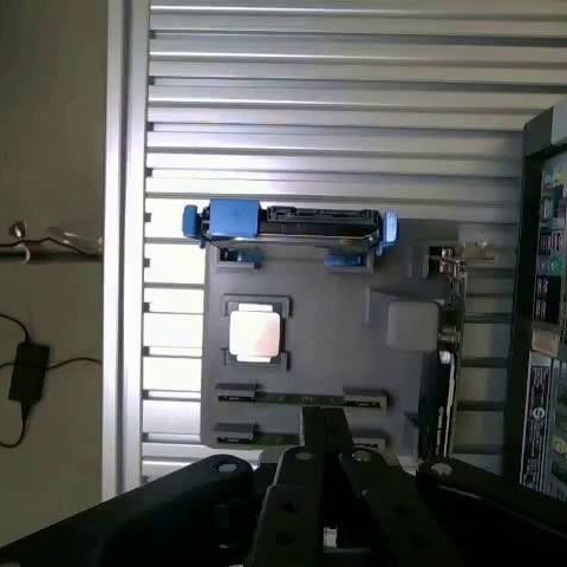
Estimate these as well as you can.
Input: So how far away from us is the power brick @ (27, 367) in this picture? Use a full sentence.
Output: From the viewpoint of this photo, the power brick @ (27, 367) is 4.1 ft away.
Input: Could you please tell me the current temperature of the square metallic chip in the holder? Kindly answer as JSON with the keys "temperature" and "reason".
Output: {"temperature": null, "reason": "The temperature of the chip cannot be determined from a photo."}
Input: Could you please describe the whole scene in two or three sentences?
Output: The view looks down on a ridged metal work surface, where a dark grey holder carries several computer parts, including a square metallic chip and long thin green boards. A part with blue ends lies along the top of the holder, and part of an open case with circuit boards is visible at the right edge. Black gripper parts fill the bottom of the view, and a black adapter with cables lies on the floor at the left.
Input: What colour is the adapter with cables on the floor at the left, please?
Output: The adapter is black.
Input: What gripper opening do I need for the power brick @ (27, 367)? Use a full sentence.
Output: In reality, the power brick @ (27, 367) is 0.3 ft wide.
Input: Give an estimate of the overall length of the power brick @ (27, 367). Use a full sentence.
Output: From one end to the other, the power brick @ (27, 367) is roughly 0.6 ft.
